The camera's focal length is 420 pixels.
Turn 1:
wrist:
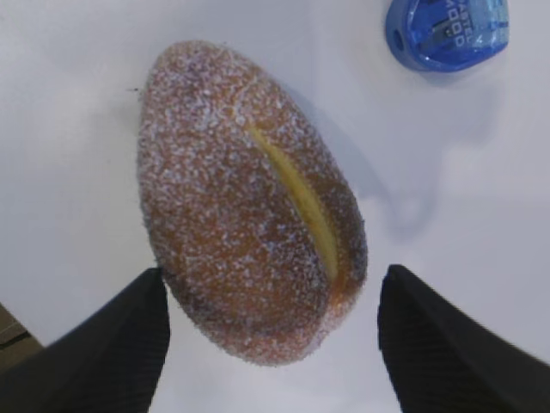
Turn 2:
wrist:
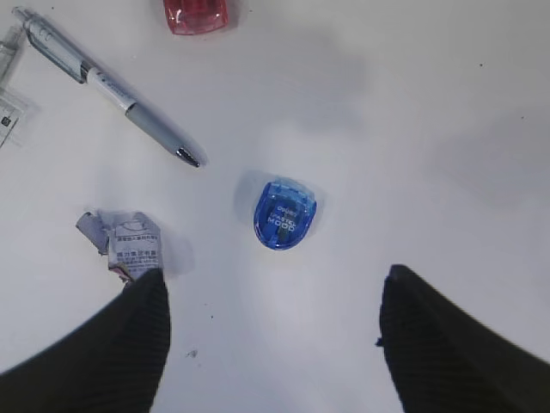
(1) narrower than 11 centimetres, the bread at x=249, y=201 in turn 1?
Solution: yes
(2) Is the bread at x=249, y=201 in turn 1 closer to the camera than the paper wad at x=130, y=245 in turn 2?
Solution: yes
